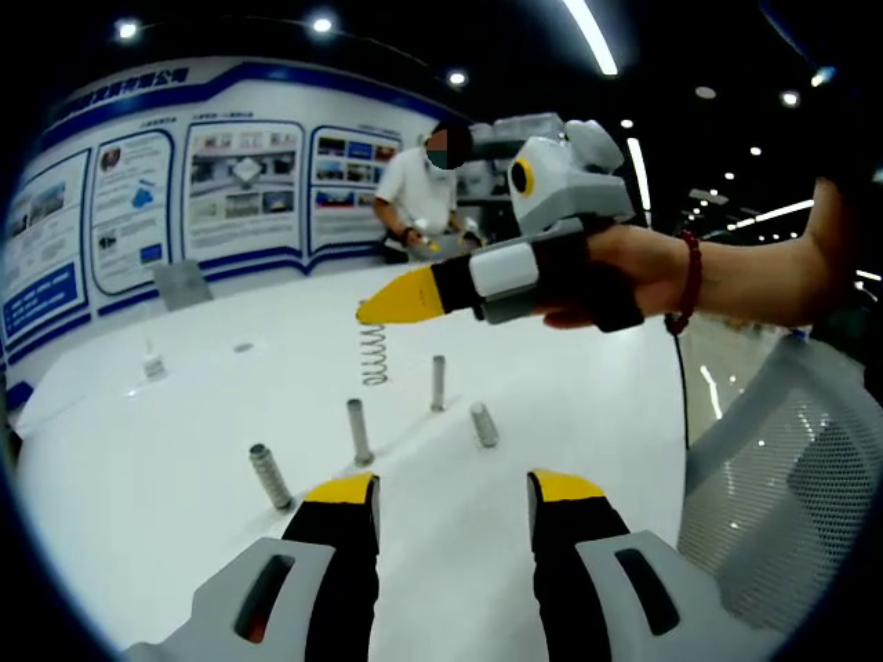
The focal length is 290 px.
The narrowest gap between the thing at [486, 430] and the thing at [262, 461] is 0.162 m.
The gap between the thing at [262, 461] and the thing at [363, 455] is 0.064 m.
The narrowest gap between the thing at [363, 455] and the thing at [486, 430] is 0.093 m.
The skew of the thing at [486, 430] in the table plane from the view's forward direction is 12 deg.
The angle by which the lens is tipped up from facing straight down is 70 deg.
